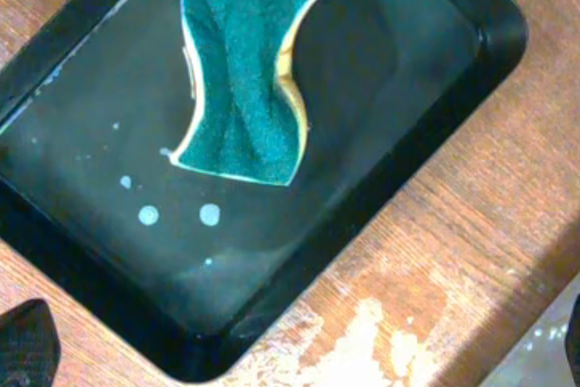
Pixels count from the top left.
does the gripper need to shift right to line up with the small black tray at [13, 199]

nope

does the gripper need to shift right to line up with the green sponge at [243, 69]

nope

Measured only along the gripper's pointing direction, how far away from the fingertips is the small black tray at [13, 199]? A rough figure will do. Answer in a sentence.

Only counting the approach direction, the small black tray at [13, 199] is forward of the fingertip plane by 17 centimeters.

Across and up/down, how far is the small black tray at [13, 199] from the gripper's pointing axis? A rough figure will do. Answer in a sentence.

To center the small black tray at [13, 199] on the tool axis, the gripper moves 17 centimeters to the left and 8 centimeters down.

